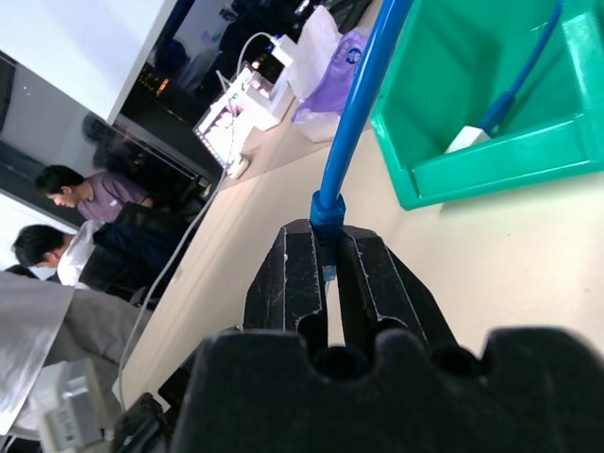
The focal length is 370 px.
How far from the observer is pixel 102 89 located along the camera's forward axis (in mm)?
1170

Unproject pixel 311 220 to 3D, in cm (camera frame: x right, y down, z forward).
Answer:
(0.4, -0.2, 9.9)

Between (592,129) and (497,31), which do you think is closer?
(592,129)

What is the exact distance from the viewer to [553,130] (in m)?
0.170

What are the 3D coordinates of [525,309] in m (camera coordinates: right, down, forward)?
(0.113, 0.041, 0.181)

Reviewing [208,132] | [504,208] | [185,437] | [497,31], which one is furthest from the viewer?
[208,132]

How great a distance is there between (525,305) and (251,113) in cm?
58.6

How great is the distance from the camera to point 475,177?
0.205 metres

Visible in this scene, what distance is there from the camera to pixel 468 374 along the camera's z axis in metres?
0.061

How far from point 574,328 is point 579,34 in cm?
12.5

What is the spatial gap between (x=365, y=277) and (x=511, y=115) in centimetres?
23.3

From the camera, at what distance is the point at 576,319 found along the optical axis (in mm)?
161

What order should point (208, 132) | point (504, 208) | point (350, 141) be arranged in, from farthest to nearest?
point (208, 132) → point (504, 208) → point (350, 141)

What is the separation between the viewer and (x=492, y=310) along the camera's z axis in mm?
194

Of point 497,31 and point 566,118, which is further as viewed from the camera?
point 497,31

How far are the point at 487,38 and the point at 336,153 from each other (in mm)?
273

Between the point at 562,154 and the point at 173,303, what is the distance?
55.8cm

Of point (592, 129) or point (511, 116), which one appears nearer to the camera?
point (592, 129)

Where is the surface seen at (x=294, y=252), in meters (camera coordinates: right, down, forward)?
(0.000, 0.006, 0.080)

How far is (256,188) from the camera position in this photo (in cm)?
55.9

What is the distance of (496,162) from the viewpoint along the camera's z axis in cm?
19.4

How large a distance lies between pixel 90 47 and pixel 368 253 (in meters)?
1.250

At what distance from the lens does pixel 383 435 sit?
47mm
